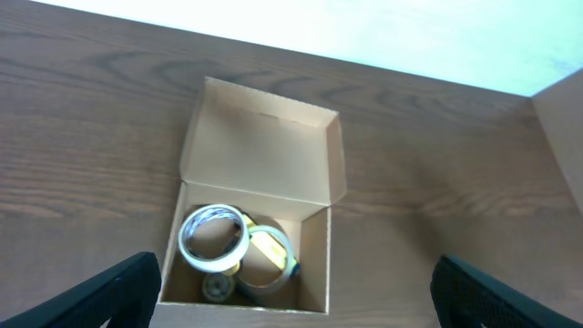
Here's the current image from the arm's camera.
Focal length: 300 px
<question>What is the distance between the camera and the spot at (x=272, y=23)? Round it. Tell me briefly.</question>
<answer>About 56 centimeters from the camera.</answer>
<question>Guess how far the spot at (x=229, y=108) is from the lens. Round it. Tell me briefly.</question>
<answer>Somewhere near 42 centimeters.</answer>
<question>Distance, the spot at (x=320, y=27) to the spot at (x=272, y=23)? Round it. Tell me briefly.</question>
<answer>roughly 9 centimeters</answer>
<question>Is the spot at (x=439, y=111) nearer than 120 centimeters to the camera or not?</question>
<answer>yes</answer>
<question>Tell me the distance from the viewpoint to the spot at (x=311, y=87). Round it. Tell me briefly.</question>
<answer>About 60 centimeters from the camera.</answer>
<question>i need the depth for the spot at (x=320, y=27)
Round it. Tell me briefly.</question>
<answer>It's about 58 centimeters away.</answer>
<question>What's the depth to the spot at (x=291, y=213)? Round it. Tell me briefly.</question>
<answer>Estimated at 44 centimeters.</answer>
